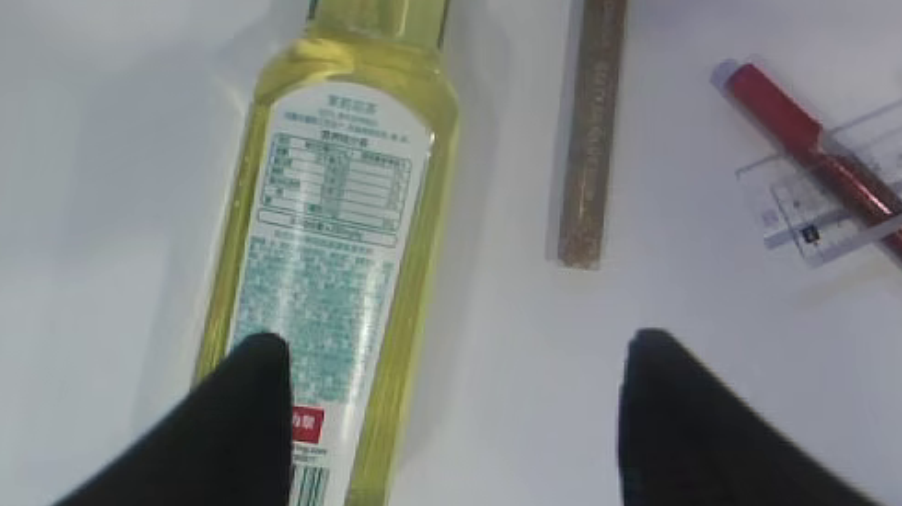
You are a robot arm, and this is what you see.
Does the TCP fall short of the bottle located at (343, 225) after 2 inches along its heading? yes
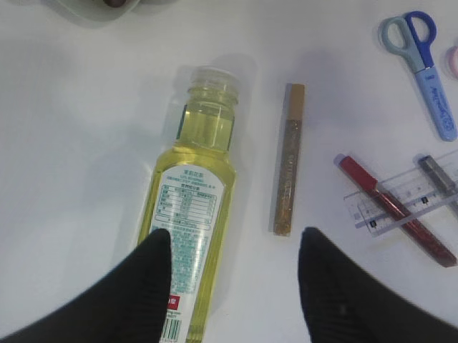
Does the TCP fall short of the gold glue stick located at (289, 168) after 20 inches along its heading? no
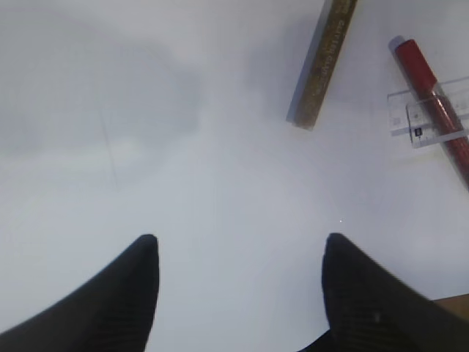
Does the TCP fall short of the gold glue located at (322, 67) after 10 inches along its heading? no
